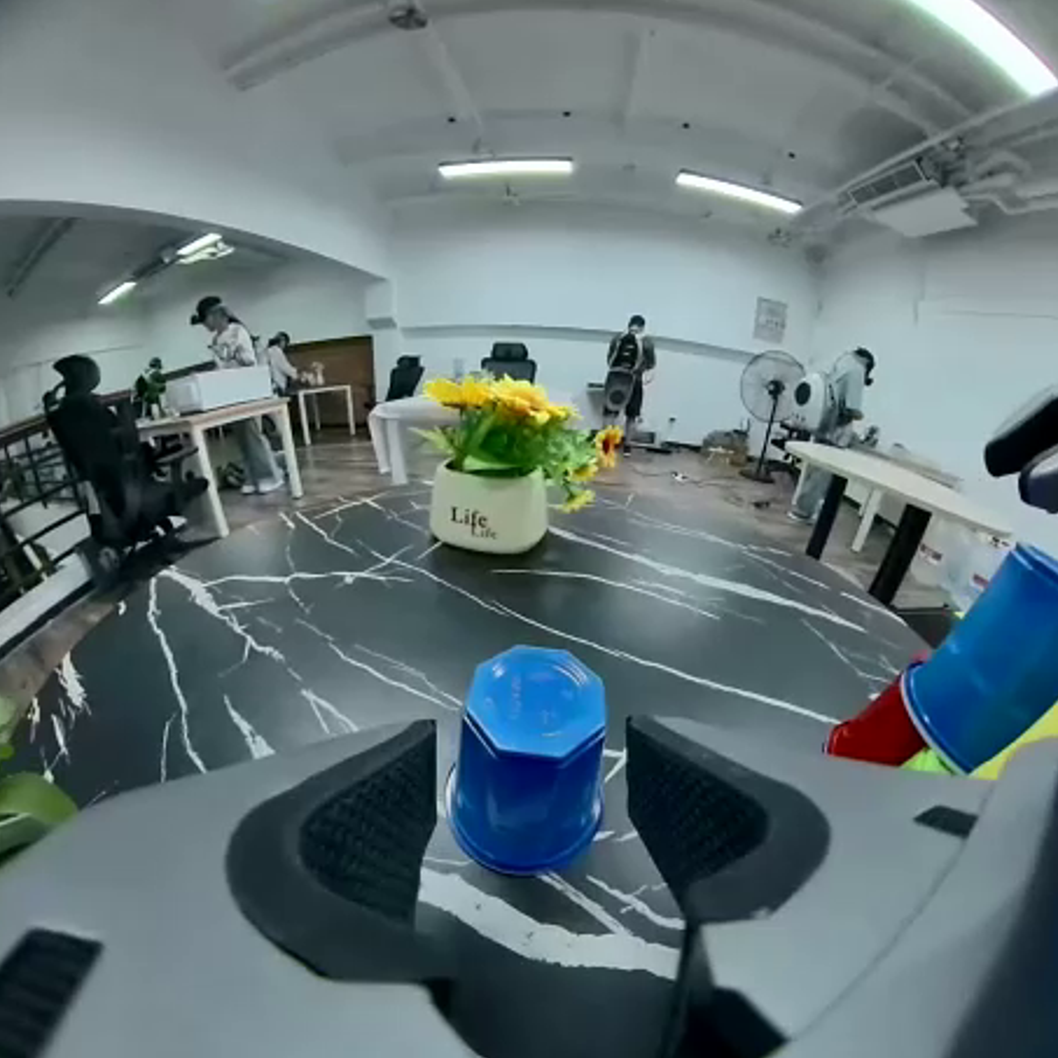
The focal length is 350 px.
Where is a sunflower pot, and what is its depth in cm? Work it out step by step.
Position in the image: (475, 512)
Edge pixels: (433, 505), (547, 513)
Size in the image = √((547 - 433)² + (513 - 505)²) = 114 px
Real size ≈ 11.7 cm
Depth = focal length × real size / size in the image = 350 × 11.7 / 114 = 35.9 cm
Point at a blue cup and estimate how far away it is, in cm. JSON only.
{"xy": [526, 778], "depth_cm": 9.1}
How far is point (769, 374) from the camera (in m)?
3.390
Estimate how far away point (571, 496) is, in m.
0.328
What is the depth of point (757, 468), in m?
3.770
